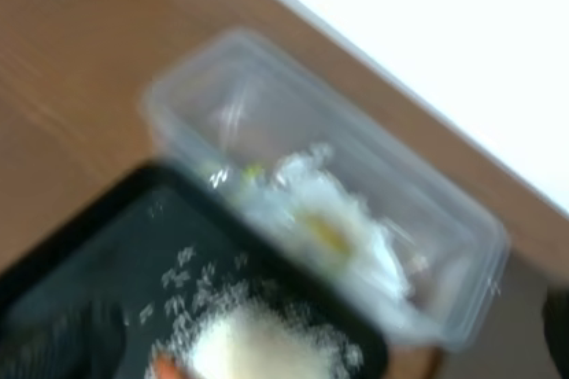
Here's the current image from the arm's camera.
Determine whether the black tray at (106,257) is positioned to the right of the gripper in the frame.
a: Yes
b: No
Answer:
b: No
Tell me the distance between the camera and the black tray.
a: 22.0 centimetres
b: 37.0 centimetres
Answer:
b: 37.0 centimetres
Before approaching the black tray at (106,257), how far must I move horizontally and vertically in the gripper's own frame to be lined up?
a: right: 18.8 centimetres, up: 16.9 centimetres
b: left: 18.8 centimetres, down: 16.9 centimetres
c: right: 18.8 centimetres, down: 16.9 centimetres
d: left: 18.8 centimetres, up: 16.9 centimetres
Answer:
b: left: 18.8 centimetres, down: 16.9 centimetres
